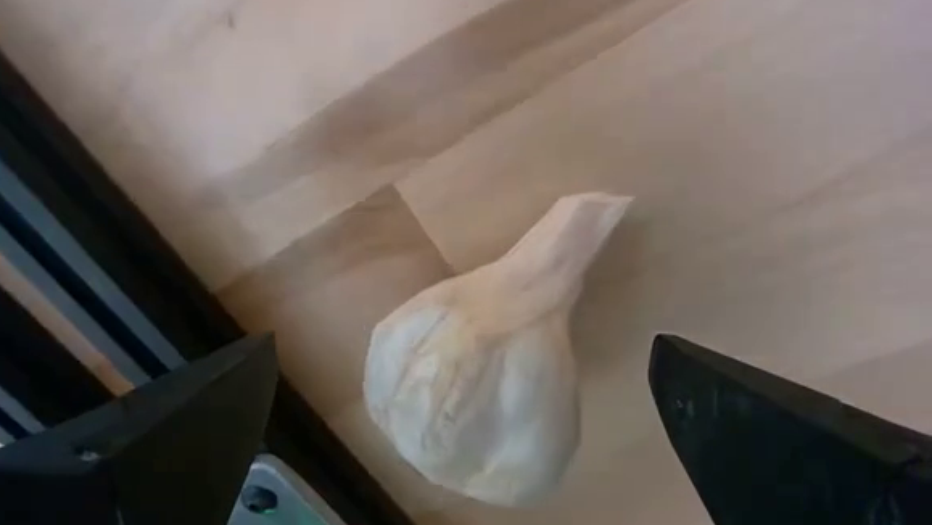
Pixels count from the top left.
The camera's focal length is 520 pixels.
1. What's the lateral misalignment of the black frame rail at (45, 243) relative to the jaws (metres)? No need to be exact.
left 0.10 m
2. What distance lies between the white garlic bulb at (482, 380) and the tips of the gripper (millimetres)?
around 16 mm
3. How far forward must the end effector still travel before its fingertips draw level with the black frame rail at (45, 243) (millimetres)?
around 20 mm
